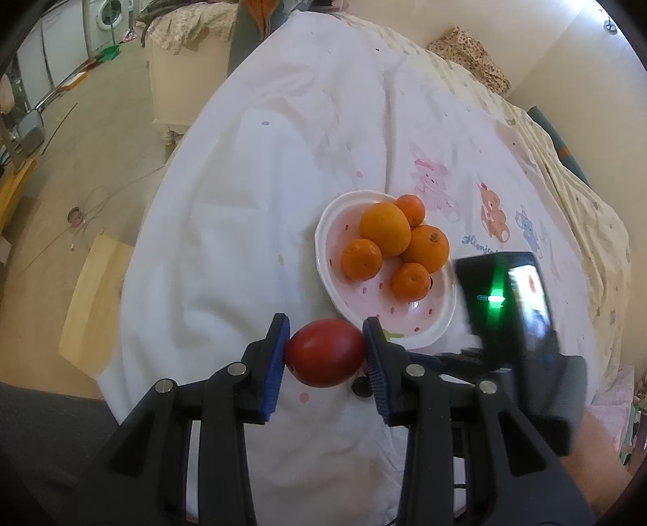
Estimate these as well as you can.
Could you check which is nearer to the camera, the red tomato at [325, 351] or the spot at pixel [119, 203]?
The red tomato at [325, 351]
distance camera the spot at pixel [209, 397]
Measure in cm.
6.1 cm
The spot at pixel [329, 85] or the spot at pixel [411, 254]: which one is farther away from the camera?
The spot at pixel [329, 85]
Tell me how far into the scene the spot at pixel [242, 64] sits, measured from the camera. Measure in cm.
26.5 cm
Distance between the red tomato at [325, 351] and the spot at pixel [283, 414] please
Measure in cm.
12.9 cm
